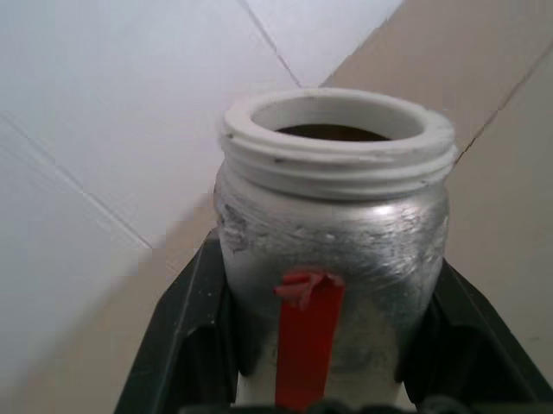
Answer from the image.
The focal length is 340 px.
**Question:** The jar near (333,259) is how far from the camera?
**Answer:** About 5.5 cm.

**Question:** Can you tell how far point (180,64) is from the camera?
**Answer:** About 54.5 cm.

**Question:** Relative to the camera, is point (41,144) nearer than point (381,27)? Write 1 for yes and 0 for no.
**Answer:** 1

**Question:** camera-to-point (162,216) minus camera-to-point (538,388)?
**Answer:** About 52.6 cm.

**Question:** What's the depth of point (147,13) in this frame?
**Answer:** About 50.7 cm.

